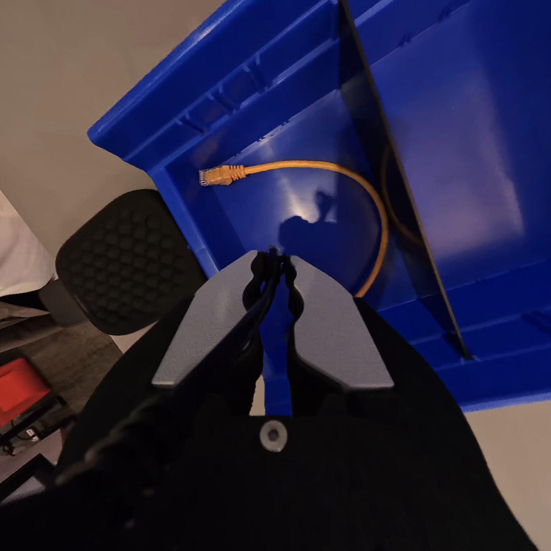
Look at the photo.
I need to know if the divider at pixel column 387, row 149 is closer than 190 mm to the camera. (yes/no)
Yes
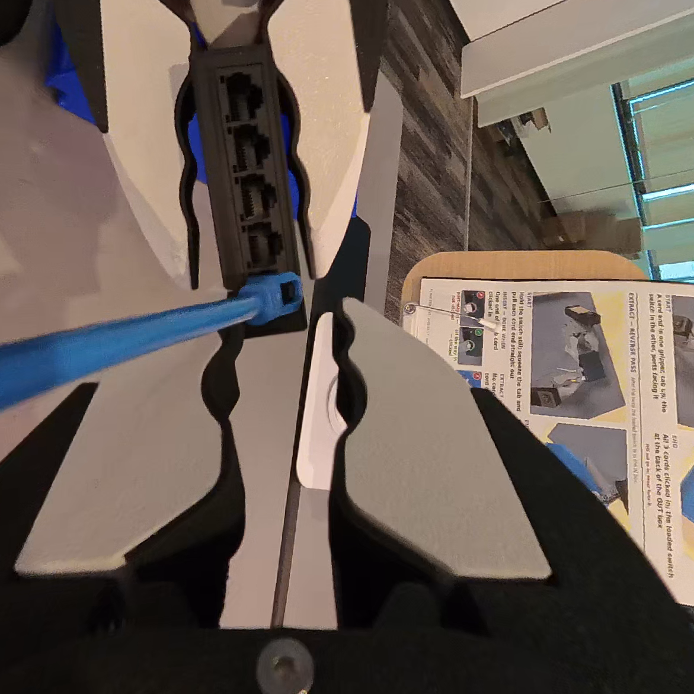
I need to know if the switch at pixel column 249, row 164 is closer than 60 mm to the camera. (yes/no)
No
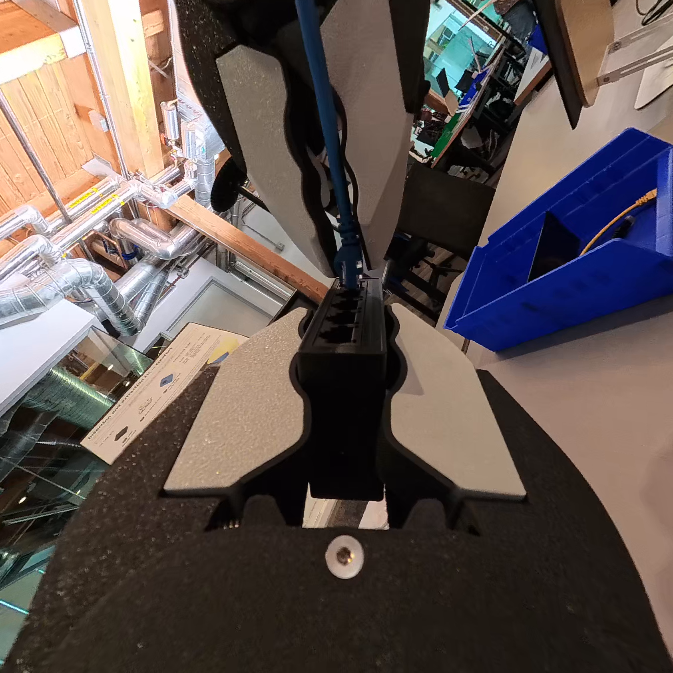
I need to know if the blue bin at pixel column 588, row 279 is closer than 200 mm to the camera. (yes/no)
No
